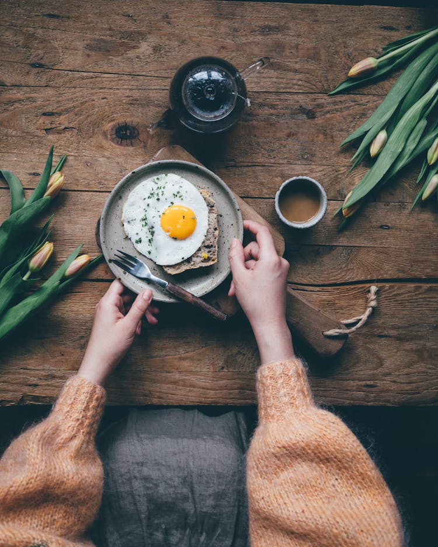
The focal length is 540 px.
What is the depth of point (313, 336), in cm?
80.0
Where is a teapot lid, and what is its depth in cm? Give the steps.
Position in the image: (209, 91)
Edges: (205, 63), (214, 120)
Size in the image = sqrt((214 - 205)**2 + (120 - 63)**2) = 58 px
Actual size ~ 8.5 cm
Distance = focal length * actual size / size in the image = 540 * 8.5 / 58 = 79.1 cm
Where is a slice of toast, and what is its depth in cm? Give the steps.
Position in the image: (207, 245)
Edges: (181, 273), (214, 200)
Size in the image = sqrt((214 - 181)**2 + (273 - 200)**2) = 80 px
Actual size ~ 11.5 cm
Distance = focal length * actual size / size in the image = 540 * 11.5 / 80 = 77.6 cm
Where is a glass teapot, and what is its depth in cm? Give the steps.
Position in the image: (207, 94)
Edges: (149, 129), (268, 59)
Size in the image = sqrt((268 - 149)**2 + (129 - 59)**2) = 138 px
Actual size ~ 20.2 cm
Distance = focal length * actual size / size in the image = 540 * 20.2 / 138 = 79.0 cm
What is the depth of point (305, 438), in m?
0.68
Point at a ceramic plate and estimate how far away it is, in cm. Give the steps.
Position in the image: (122, 241)
Edges: (100, 232), (242, 225)
Size in the image = sqrt((242 - 100)**2 + (232 - 225)**2) = 142 px
Actual size ~ 20.8 cm
Distance = focal length * actual size / size in the image = 540 * 20.8 / 142 = 79.1 cm
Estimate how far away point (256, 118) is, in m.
0.83
